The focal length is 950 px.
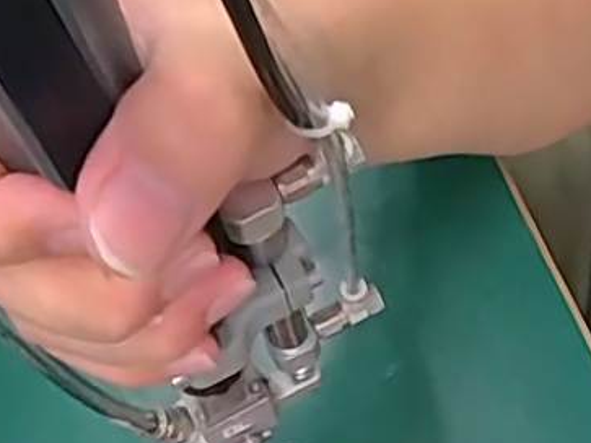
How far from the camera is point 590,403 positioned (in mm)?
365

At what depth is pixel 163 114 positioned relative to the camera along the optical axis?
156mm

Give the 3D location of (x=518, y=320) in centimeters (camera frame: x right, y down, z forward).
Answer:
(9.2, 4.0, 38.2)

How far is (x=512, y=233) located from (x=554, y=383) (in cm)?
6.5

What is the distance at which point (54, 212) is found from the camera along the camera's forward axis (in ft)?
0.566

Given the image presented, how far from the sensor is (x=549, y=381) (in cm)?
37.1

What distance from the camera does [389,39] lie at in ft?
0.897

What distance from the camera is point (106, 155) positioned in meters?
0.156

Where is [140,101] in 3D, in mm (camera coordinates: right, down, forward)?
(-24, -19, 157)

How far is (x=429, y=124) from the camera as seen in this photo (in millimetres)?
317

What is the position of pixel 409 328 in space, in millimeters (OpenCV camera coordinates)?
(46, 43, 382)

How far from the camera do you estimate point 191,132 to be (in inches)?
6.15

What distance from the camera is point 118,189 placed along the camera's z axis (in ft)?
0.503
